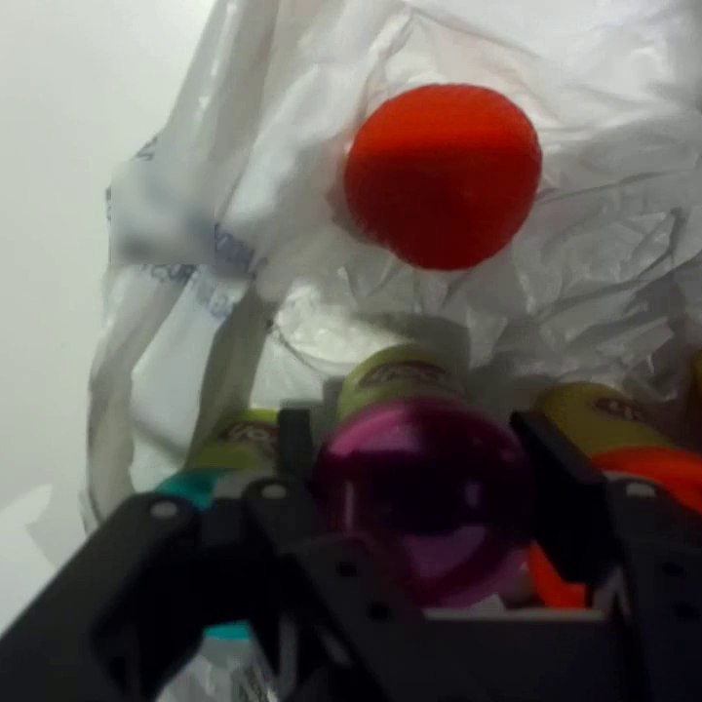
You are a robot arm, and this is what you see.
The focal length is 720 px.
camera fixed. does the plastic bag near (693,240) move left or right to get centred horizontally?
left
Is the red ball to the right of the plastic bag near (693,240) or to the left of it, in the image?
left
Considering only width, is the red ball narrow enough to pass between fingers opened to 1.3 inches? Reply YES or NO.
NO
